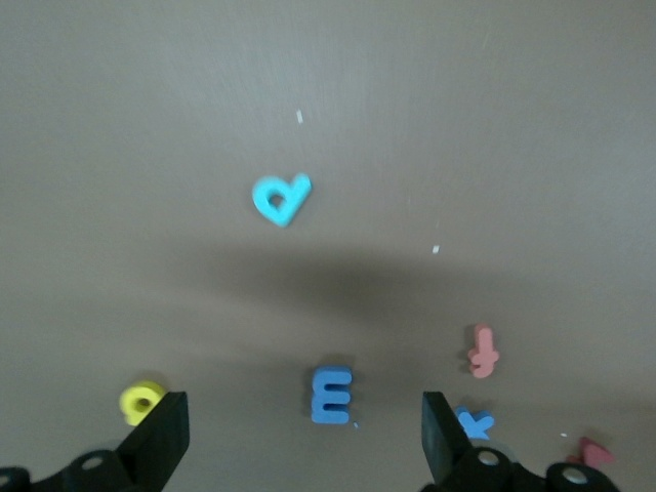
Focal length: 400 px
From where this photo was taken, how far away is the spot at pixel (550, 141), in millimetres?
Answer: 231 mm
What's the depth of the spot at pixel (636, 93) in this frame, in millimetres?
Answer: 227 mm
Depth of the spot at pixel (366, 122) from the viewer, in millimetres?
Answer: 225 mm
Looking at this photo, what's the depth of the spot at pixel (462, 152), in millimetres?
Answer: 230 mm
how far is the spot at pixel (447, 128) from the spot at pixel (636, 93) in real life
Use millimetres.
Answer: 111 mm
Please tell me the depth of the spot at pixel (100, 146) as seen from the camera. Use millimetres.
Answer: 222 mm
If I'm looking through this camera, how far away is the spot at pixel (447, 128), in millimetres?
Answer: 227 mm
